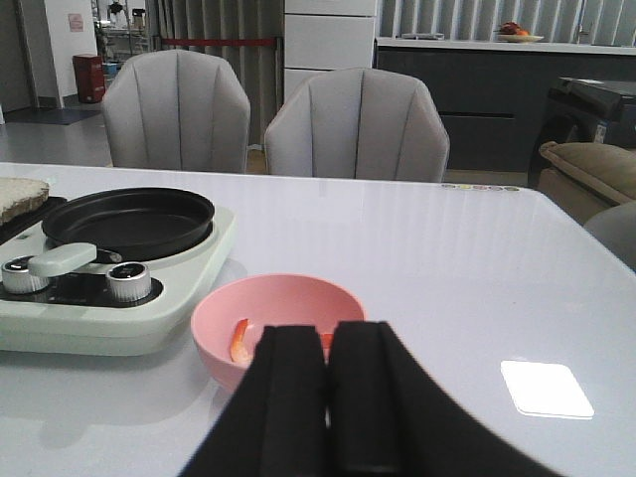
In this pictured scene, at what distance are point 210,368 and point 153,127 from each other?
154.2 centimetres

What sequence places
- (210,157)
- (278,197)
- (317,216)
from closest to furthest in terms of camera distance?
(317,216)
(278,197)
(210,157)

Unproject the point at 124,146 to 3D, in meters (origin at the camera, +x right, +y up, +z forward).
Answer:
(-0.643, 0.272, 1.659)

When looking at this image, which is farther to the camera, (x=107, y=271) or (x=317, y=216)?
(x=317, y=216)

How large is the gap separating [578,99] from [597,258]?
4.779 feet

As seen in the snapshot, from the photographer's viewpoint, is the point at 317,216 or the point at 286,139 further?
the point at 286,139

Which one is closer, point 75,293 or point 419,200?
point 75,293

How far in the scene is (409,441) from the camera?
76mm

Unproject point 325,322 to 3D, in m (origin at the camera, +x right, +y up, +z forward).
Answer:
(0.009, -0.081, 0.415)

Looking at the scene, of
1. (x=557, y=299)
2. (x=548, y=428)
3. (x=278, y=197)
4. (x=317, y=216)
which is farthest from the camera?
(x=278, y=197)

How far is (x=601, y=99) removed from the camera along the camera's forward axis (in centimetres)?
169.3

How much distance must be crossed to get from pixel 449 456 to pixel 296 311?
1.180ft

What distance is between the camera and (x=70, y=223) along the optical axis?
516 mm

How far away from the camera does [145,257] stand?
44.5cm

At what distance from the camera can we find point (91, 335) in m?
0.37

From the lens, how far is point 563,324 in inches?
19.07

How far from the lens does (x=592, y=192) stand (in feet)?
4.41

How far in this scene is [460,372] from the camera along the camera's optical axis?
41.1cm

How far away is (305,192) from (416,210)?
7.49 inches

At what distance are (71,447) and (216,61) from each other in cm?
161.0

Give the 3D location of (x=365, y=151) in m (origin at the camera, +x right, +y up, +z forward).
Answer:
(0.137, 0.208, 1.343)

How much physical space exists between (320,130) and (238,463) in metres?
1.30

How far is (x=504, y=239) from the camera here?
0.67 meters
